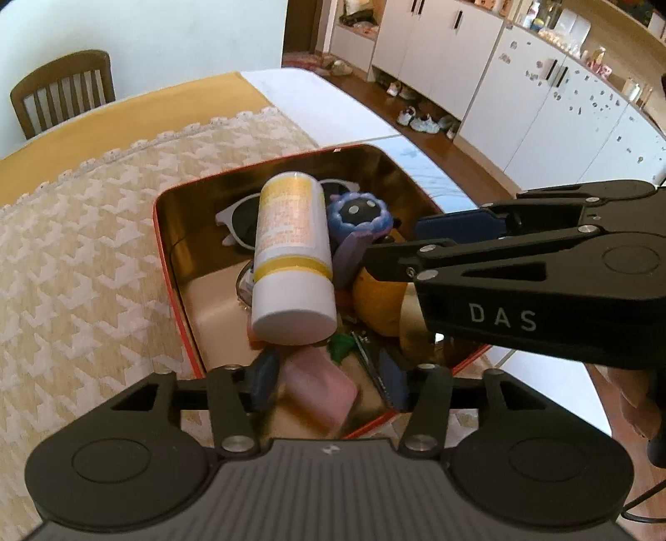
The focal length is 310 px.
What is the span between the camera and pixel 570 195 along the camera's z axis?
4.52 inches

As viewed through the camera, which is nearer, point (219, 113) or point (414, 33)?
point (219, 113)

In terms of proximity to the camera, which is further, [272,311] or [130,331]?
[130,331]

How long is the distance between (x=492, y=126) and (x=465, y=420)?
1898 mm

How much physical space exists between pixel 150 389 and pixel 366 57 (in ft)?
9.102

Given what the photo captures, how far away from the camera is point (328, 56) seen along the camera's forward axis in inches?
88.84

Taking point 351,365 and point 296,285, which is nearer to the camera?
point 296,285

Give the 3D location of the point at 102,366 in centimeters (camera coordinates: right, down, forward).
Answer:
(-15.8, 6.2, 16.8)

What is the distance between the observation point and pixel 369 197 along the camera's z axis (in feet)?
0.696

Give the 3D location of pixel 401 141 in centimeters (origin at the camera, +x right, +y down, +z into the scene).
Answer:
(9.4, -17.9, 37.5)

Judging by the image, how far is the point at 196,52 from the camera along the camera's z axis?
2.755ft

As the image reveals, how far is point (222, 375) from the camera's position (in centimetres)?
9.7

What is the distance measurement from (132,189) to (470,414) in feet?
1.173

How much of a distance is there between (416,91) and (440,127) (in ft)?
1.338

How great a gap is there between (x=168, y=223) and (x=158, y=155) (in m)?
0.160

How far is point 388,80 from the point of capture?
84.80 inches

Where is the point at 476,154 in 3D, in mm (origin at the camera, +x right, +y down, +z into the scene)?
(939, -790, 1730)

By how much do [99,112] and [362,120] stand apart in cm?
41.2

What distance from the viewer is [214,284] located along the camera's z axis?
217mm

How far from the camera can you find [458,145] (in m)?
1.816

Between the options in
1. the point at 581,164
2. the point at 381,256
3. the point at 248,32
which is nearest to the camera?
the point at 381,256

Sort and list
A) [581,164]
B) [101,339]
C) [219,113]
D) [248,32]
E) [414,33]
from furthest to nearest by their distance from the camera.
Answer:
[414,33]
[581,164]
[248,32]
[219,113]
[101,339]

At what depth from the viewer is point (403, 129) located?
1.830 m
